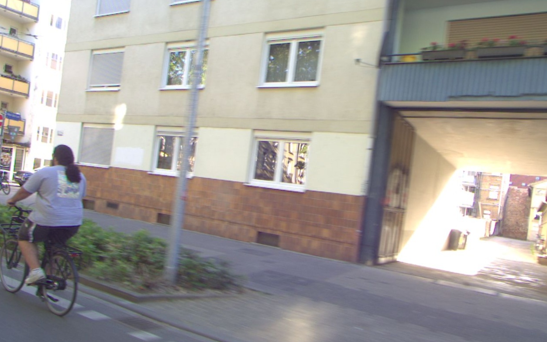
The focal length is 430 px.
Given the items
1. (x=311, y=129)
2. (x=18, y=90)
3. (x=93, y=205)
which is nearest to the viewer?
(x=93, y=205)

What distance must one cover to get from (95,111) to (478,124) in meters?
13.2

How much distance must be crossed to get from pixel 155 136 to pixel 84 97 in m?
4.26

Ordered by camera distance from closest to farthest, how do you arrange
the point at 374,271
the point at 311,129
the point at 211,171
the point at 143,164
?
the point at 374,271 → the point at 311,129 → the point at 211,171 → the point at 143,164

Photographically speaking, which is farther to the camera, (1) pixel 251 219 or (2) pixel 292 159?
(2) pixel 292 159

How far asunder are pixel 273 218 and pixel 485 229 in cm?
3684

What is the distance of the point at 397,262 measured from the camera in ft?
39.8

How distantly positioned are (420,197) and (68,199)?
11.9 metres

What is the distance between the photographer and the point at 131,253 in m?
7.64

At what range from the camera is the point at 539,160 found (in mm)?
15113

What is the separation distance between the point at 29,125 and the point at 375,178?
30.0 meters

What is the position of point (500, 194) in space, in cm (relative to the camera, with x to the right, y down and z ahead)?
(3232, 329, 6132)

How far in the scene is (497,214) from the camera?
6114 centimetres

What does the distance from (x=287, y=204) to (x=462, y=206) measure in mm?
49688

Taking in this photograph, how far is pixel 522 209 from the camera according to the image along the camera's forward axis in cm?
6323

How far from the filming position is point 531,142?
12.3 m

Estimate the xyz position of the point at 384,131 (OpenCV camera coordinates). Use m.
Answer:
(2.72, -0.92, 10.66)

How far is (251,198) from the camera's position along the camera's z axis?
12.4 metres

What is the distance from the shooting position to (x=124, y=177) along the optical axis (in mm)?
15270

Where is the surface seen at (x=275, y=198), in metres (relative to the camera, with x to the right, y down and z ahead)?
(0.05, 0.76, 11.99)

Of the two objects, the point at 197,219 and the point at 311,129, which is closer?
the point at 311,129

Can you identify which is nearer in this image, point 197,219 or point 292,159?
point 197,219

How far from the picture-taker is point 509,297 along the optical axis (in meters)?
8.47
